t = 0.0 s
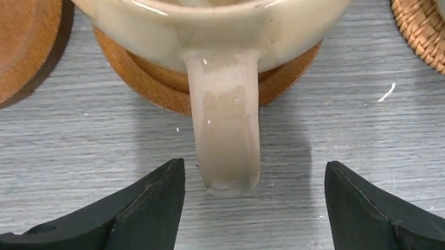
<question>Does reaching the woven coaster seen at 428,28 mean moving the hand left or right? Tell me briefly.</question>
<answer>Right!</answer>
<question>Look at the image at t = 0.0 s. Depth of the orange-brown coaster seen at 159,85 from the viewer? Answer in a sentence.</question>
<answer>It's roughly 156 mm from the lens.</answer>
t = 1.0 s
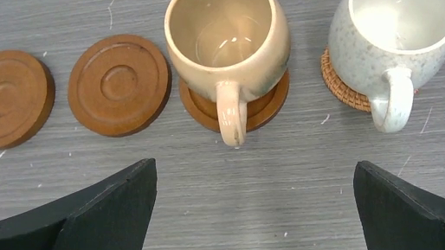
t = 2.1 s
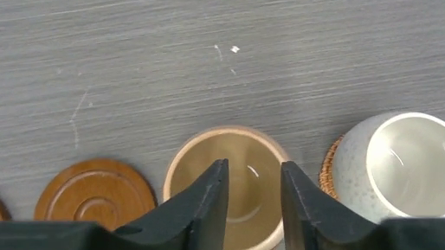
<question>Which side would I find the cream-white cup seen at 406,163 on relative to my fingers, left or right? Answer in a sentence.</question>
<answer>Pretty sure it's right.</answer>
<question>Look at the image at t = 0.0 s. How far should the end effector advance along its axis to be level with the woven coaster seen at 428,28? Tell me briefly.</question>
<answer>About 60 mm along the axis.</answer>
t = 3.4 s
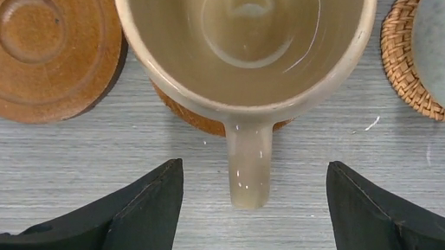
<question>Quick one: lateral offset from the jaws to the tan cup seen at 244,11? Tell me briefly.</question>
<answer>Something like 6 mm left.</answer>
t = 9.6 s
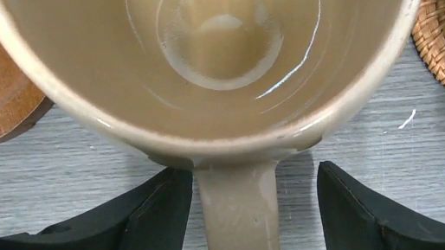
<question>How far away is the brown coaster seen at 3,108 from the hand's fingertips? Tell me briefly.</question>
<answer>About 109 mm.</answer>
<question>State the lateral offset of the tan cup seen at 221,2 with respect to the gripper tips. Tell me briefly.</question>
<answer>Around 14 mm left.</answer>
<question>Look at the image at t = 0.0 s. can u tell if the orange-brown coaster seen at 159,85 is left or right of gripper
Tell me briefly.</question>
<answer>The orange-brown coaster seen at 159,85? left.</answer>
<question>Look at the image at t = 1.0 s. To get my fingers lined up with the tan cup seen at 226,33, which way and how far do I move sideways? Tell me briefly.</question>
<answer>About 27 mm left, I think.</answer>
